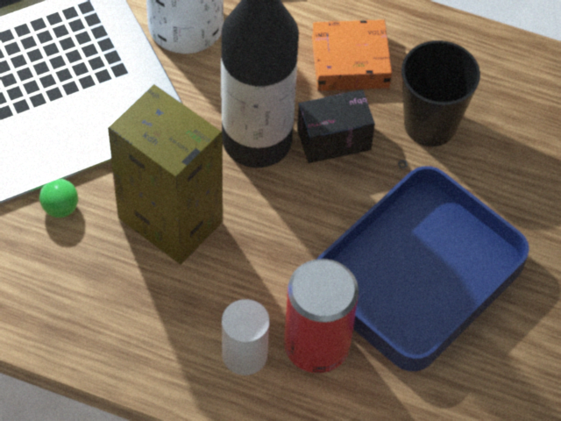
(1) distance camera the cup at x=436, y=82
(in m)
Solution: 1.67
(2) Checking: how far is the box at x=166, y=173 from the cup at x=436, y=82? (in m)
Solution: 0.37
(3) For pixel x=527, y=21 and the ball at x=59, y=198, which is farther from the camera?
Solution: pixel x=527, y=21
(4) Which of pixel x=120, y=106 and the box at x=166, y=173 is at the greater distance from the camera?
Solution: pixel x=120, y=106
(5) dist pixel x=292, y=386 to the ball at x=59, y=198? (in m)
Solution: 0.31
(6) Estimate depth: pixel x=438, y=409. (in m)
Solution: 1.51
